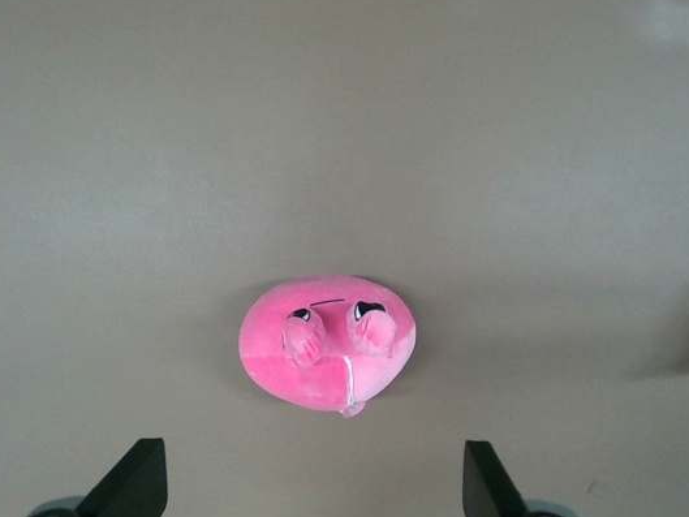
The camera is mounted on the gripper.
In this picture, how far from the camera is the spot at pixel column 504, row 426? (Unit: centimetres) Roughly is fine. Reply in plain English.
64 cm or so.
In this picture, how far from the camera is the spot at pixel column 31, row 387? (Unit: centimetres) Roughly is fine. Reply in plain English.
About 60 cm from the camera.
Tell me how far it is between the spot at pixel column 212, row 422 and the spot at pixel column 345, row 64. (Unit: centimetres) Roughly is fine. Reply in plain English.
I get 47 cm.
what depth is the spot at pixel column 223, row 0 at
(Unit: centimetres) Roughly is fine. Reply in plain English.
About 60 cm.
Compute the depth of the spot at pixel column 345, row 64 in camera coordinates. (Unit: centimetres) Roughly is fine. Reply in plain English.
Maybe 62 cm.
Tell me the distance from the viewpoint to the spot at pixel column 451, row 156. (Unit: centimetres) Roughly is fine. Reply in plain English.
The depth is 63 cm.
